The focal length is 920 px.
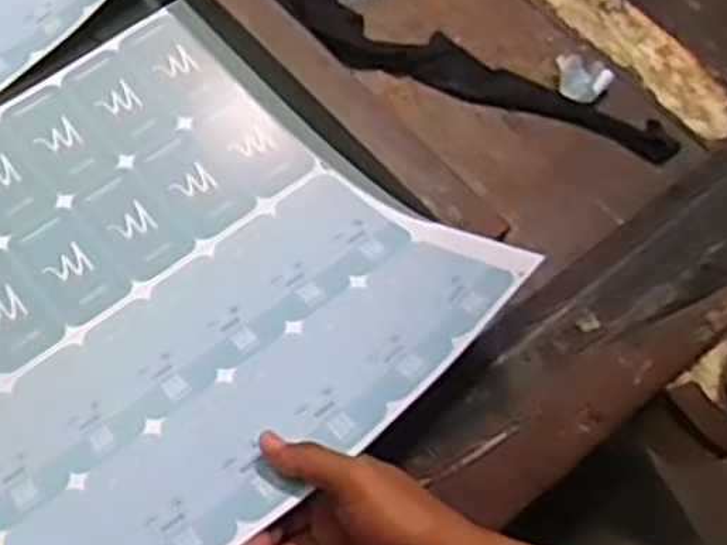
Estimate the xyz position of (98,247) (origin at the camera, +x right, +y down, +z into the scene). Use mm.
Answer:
(-187, -18, 630)

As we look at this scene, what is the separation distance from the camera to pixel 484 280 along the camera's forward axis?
1.896 ft

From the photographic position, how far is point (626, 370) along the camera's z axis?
2.073 feet

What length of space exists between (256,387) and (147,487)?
0.298 ft

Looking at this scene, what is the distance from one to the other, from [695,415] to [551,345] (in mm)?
103

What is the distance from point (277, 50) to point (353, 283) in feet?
0.64

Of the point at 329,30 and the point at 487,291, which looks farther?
the point at 329,30

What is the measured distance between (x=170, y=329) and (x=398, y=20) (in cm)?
33.0

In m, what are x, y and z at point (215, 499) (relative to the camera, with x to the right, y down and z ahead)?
(-0.082, 0.126, 0.504)

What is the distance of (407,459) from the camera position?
59.1 cm

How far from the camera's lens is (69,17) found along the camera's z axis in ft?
2.32

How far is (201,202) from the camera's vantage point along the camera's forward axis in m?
0.66

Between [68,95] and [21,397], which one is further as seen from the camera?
[68,95]

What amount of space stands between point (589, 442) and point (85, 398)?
0.32 meters

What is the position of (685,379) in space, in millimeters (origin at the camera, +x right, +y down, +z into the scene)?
(207, 70, 644)

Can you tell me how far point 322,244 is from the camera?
25.13 inches

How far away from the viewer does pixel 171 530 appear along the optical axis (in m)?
0.49

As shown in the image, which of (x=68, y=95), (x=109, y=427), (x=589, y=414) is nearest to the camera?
(x=109, y=427)

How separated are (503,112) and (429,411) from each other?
0.864 feet

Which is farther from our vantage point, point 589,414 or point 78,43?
point 78,43

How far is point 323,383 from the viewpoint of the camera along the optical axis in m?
0.56

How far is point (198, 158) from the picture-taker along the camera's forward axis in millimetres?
673

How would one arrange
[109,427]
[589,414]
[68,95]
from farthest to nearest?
[68,95] → [589,414] → [109,427]
